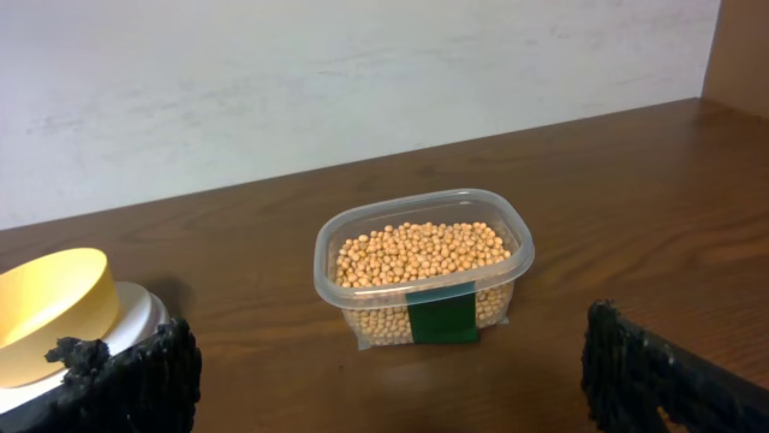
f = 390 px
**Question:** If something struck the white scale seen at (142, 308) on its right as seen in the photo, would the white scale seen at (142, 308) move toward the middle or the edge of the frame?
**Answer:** The edge

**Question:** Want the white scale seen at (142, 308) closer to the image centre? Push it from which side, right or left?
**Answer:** Left

